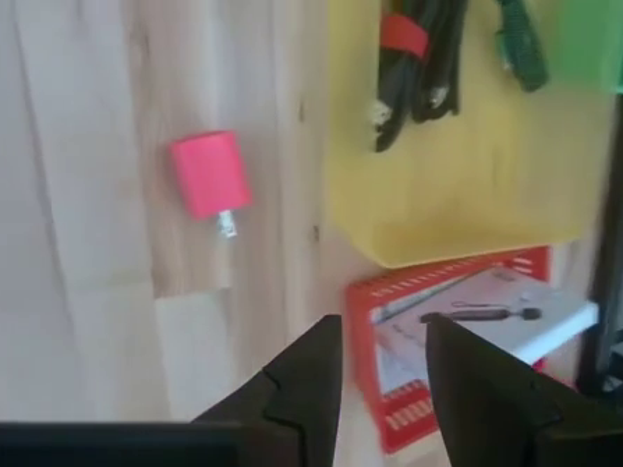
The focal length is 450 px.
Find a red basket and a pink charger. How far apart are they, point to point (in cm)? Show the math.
Red basket: at (402, 410), depth ≈ 33.0 cm
Pink charger: at (206, 154), depth ≈ 22.5 cm
Gap across the image ≈ 19.8 cm
Depth gap = 33.0 − 22.5 = 10.5 cm
Total distance = √(gap across the image² + depth gap²) = √(19.8² + 10.5²) = 22.4 cm
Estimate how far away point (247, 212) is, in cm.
27.6
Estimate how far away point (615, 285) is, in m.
0.452
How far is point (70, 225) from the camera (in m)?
0.234
